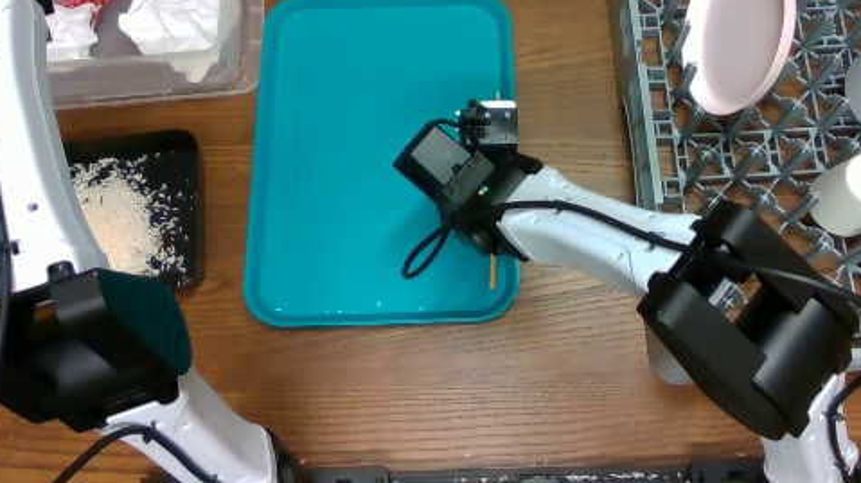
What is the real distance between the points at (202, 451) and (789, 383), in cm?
40.2
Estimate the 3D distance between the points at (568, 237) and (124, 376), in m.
0.29
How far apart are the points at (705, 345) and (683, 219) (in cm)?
8.2
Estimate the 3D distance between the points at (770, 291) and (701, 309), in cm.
6.5
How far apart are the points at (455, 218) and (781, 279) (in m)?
0.41
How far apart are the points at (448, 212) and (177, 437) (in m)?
0.36
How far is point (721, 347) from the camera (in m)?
0.48
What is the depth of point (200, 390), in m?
0.59
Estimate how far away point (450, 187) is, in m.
0.72
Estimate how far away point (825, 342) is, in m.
0.50
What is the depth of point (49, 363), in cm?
47.1
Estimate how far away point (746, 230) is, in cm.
49.2
